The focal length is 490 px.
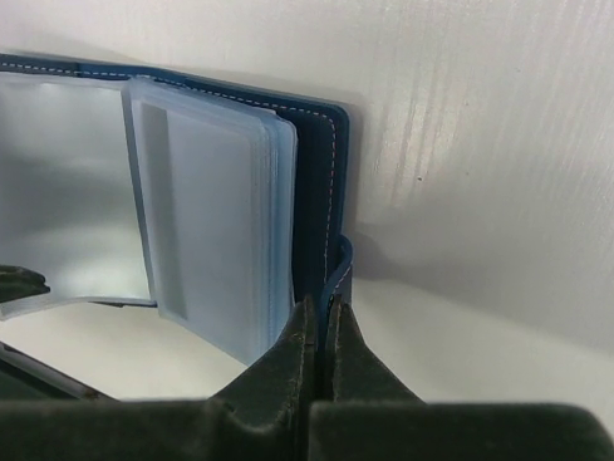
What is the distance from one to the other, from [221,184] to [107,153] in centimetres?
5.0

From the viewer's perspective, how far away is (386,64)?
0.14m

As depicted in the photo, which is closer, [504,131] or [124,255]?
[504,131]

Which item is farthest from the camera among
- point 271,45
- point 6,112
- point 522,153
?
point 6,112

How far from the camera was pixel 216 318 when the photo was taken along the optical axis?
184 millimetres

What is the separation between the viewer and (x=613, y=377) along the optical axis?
0.14 meters

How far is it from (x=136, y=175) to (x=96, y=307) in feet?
0.35

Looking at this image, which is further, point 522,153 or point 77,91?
point 77,91

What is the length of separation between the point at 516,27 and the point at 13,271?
0.473 feet

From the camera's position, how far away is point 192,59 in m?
0.17

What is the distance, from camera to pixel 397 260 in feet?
0.53

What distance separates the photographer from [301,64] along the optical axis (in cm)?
14.8

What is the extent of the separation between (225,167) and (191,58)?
0.04 metres

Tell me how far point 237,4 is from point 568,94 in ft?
0.32

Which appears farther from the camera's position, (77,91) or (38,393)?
(38,393)

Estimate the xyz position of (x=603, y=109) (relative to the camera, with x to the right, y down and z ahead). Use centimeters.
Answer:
(7.2, -3.0, 11.5)

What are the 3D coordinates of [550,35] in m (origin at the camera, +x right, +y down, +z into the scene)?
(0.058, -0.047, 0.115)

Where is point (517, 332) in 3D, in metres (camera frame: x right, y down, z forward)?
(0.067, 0.032, 0.151)

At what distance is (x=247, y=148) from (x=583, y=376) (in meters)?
0.12

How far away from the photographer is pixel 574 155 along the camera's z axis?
0.12 meters

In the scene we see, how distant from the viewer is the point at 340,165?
0.493 feet

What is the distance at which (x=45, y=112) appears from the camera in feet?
0.57

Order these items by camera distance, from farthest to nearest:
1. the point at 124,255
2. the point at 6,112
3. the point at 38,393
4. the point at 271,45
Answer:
1. the point at 38,393
2. the point at 124,255
3. the point at 6,112
4. the point at 271,45
